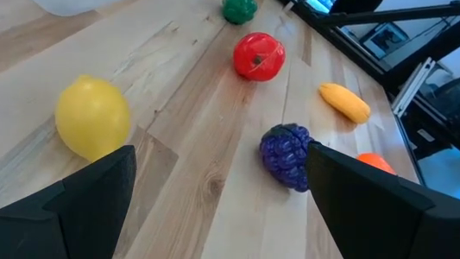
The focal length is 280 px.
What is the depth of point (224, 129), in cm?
26.7
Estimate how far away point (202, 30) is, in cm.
36.2
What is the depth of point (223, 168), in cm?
23.6
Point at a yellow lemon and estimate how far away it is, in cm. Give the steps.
Position in the image: (92, 114)
Opposite edges: (64, 141), (121, 93)
Size in pixels = √((121 − 64)² + (141 − 93)²) = 75 px
Real size ≈ 4.3 cm
Depth = focal length × real size ÷ size in pixels = 280 × 4.3 ÷ 75 = 16.1 cm
